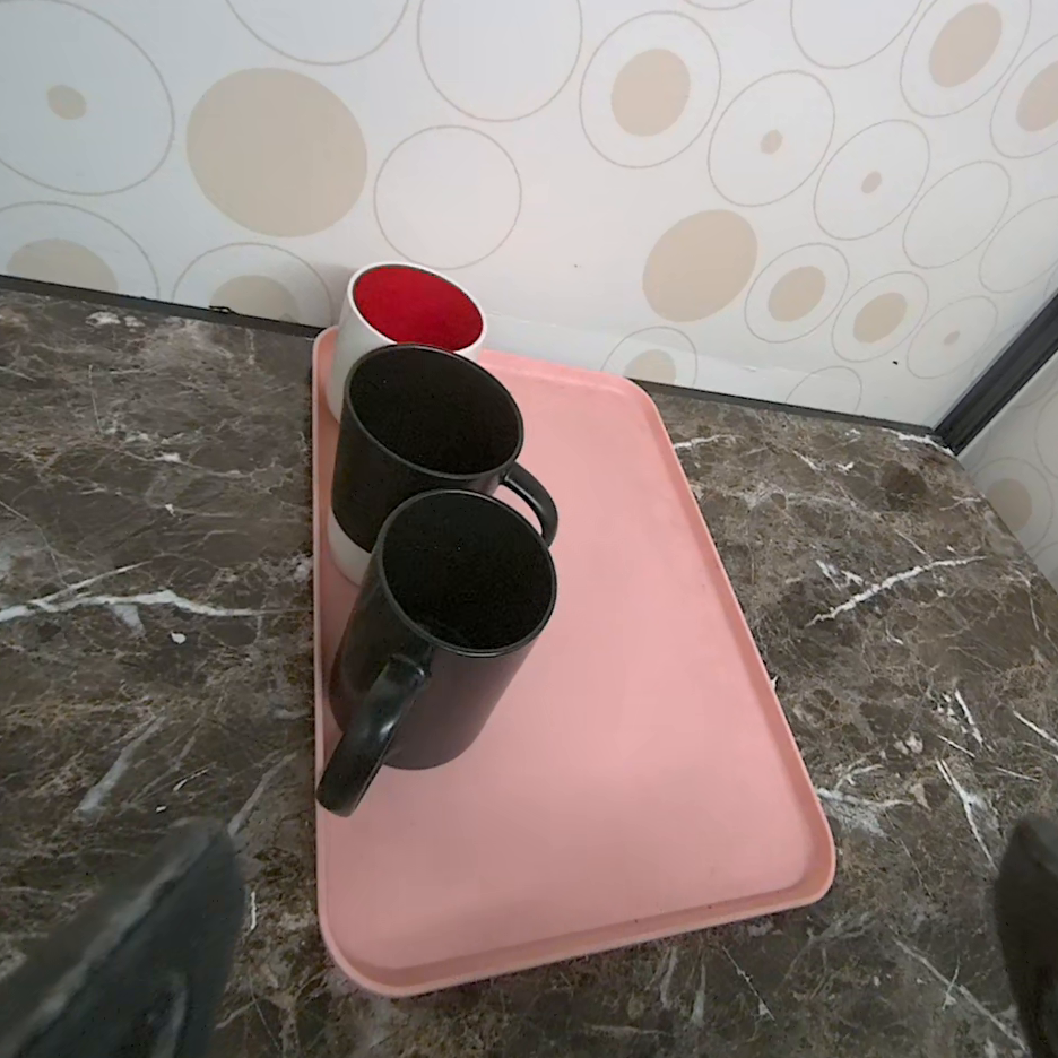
| the mug at 453,610 depth (from camera) | 15.0 inches |
| the mug at 453,610 est. width | 2.8 inches |
| nearest to cam (the pink tray|the handle at 370,728) | the handle |
